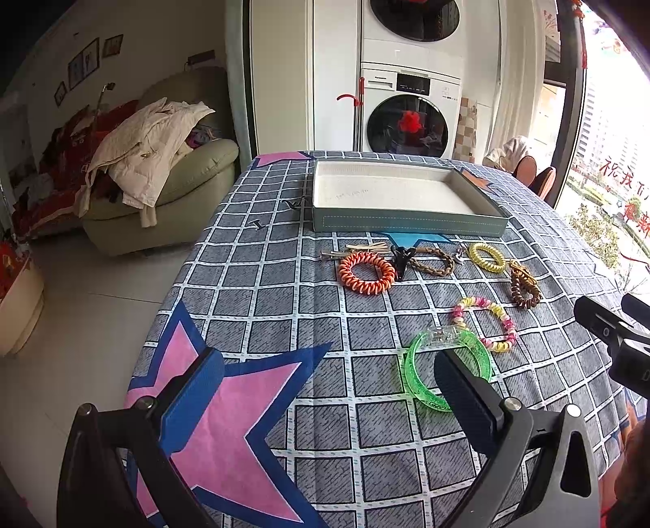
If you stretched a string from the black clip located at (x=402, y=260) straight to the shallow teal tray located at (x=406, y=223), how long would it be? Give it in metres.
0.076 metres or so.
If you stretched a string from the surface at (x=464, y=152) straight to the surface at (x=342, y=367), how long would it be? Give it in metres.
1.676 metres or so.
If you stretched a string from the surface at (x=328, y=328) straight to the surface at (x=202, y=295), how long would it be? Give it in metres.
0.138 metres or so.
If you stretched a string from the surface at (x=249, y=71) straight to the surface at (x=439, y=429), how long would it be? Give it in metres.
1.347 metres or so.
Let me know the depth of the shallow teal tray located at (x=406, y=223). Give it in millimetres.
The camera is 307 millimetres from the shallow teal tray located at (x=406, y=223).
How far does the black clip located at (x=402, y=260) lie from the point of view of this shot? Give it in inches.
It's roughly 10.1 inches from the lens.
